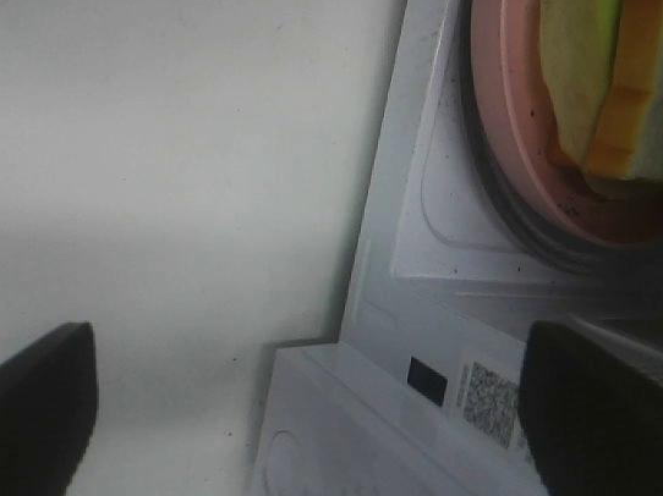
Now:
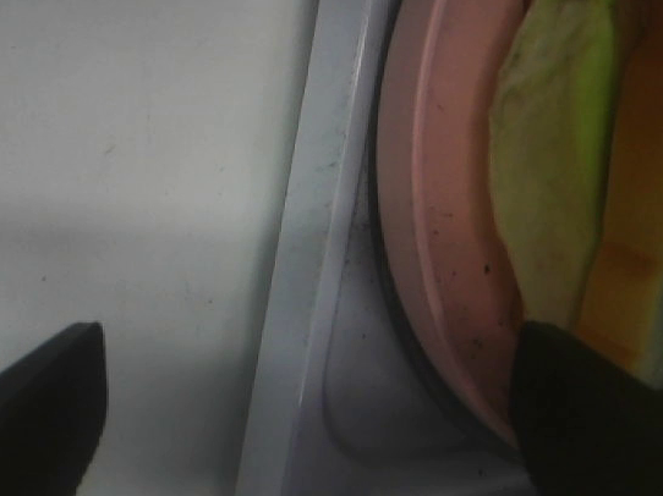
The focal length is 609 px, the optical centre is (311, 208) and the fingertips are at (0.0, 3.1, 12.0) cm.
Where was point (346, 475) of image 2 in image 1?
[433, 248]
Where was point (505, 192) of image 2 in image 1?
[549, 53]
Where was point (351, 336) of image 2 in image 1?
[439, 155]
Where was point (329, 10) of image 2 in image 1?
out of view
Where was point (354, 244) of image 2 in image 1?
[445, 91]
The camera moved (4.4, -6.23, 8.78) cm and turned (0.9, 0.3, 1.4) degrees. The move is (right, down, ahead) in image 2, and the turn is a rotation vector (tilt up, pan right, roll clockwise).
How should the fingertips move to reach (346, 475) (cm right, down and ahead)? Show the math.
Same point in image 1: (433, 248)
Lens distortion: small
With the camera's turn undone = (433, 248) rotated by (-0.9, -0.3, -1.4) degrees = (431, 255)
Disparity in y = 255 - 475 = -220 px
Pixels from centre = 255 - 208 = 47 px
Depth = (focal length * move down - pixels from centre * move ahead) / disparity = (609 * (-6.23) - 47 * 8.78) / (-220) = (-3794.07 - 412.66) / (-220) = -4206.73 / (-220) = 19.1 cm
Right of the camera = (x - centre x) * depth / focal length = (346 - 311) * 19.1 / 609 = 1.1 cm
Down from the camera = (y - centre y) * depth / focal length = (475 - 208) * 19.1 / 609 = 8.4 cm
Offset = (right, down, depth) - fingertips = (1.1, 8.4, 19.1) - (0.0, 3.1, 12.0) = (1.1, 5.3, 7.1) cm
Is that point where the fingertips would close? no
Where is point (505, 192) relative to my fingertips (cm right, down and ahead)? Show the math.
Same point in image 1: (549, 53)
Lens distortion: small
With the camera's turn undone = (549, 53) rotated by (-0.9, -0.3, -1.4) degrees = (541, 58)
Disparity in y = 58 - 192 = -134 px
Pixels from centre = 58 - 208 = -150 px
Depth = (focal length * move down - pixels from centre * move ahead) / disparity = (609 * (-6.23) - (-150) * 8.78) / (-134) = (-3794.07 - (-1317)) / (-134) = -2477.07 / (-134) = 18.5 cm
Right of the camera = (x - centre x) * depth / focal length = (505 - 311) * 18.5 / 609 = 5.9 cm
Down from the camera = (y - centre y) * depth / focal length = (192 - 208) * 18.5 / 609 = -0.5 cm
Offset = (right, down, depth) - fingertips = (5.9, -0.5, 18.5) - (0.0, 3.1, 12.0) = (5.9, -3.6, 6.5) cm
Is that point where the fingertips would close? no
